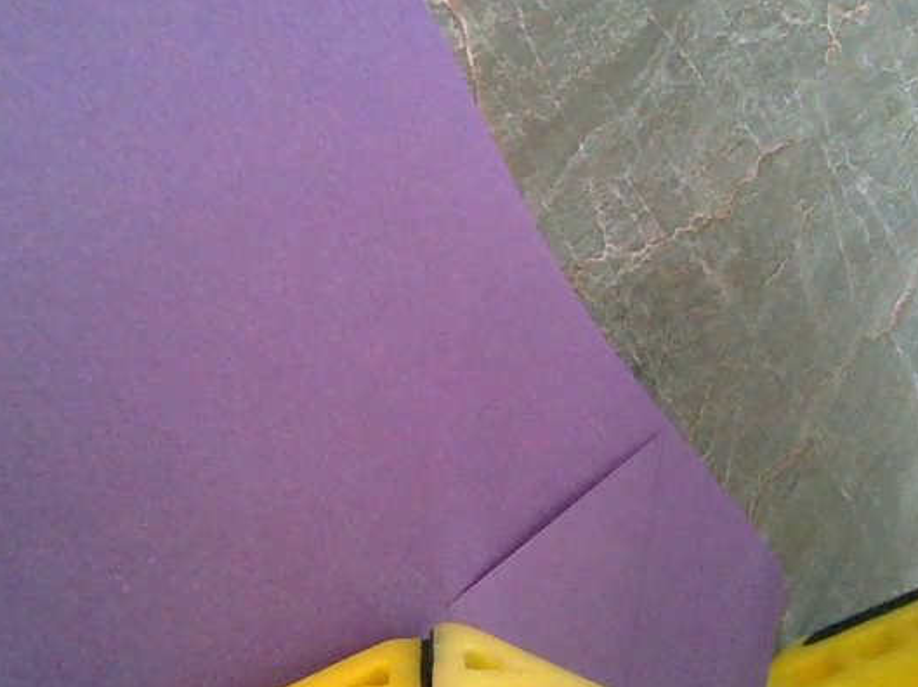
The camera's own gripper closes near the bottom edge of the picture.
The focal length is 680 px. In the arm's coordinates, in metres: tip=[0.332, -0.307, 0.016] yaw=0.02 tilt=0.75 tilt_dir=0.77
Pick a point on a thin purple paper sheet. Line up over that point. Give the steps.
Thin purple paper sheet: at (249, 368)
Where the gripper would land: (429, 662)
Offset right in the image ≈ -0.025 m
Offset up in the image ≈ 0.040 m
Image right, in the arm's axes = (cos(yaw), sin(yaw)) = (cos(0.02), sin(0.02)) = (1.000, 0.020)
Image up, in the arm's axes = (-sin(yaw), cos(yaw)) = (-0.020, 1.000)
Move = offset right × image right + offset up × image up = -0.025 × (1.000, 0.020) + 0.040 × (-0.020, 1.000) = (-0.026, 0.040) m
Target = tip + move = (0.332, -0.307) + (-0.026, 0.040) = (0.306, -0.267) m
Distance to move = √((-0.026)² + 0.040²) = 0.048 m
Already lined up (within 0.02 m)? 0.048 ≥ 0.02, so no
